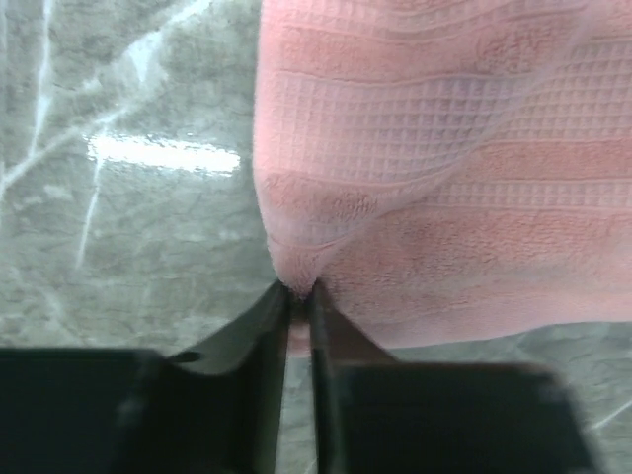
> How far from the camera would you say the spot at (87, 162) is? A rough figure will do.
13 centimeters
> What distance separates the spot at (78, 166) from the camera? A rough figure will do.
13 centimeters
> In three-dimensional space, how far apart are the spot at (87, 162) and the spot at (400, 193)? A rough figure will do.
10 centimeters
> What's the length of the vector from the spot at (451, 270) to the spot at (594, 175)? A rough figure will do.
6 centimeters
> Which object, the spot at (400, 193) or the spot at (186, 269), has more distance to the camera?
The spot at (186, 269)
